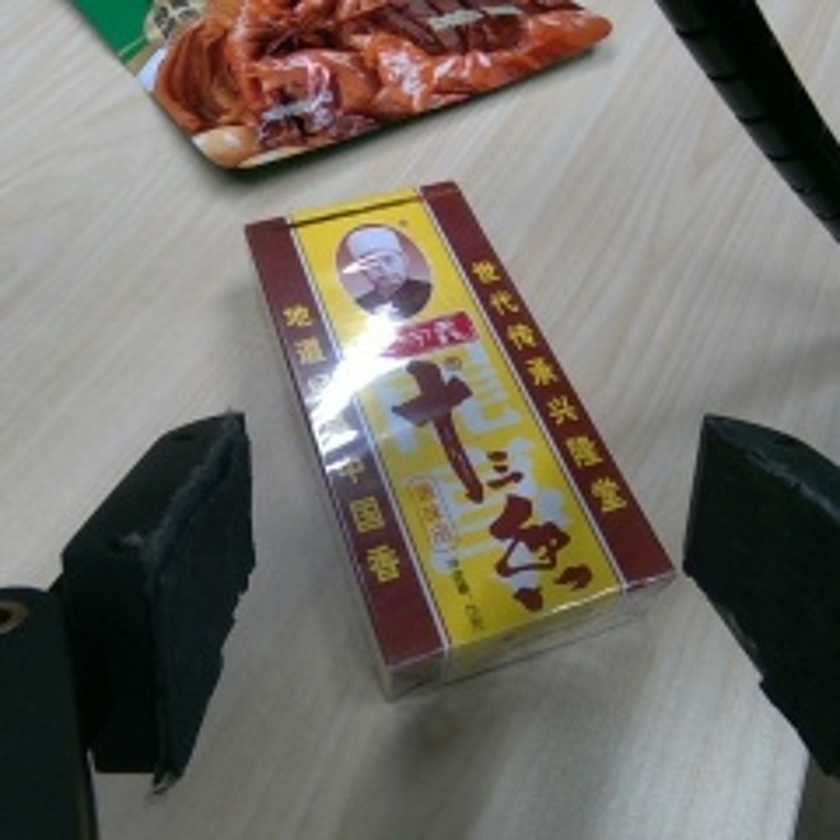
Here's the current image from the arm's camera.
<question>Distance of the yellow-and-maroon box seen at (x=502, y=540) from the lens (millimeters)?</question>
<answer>148 millimeters</answer>
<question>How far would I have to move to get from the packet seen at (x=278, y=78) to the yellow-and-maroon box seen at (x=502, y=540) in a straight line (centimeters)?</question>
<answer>18.2 centimeters</answer>
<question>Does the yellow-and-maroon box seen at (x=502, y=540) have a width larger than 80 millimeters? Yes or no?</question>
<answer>no</answer>
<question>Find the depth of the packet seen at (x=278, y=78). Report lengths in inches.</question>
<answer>9.9 inches</answer>
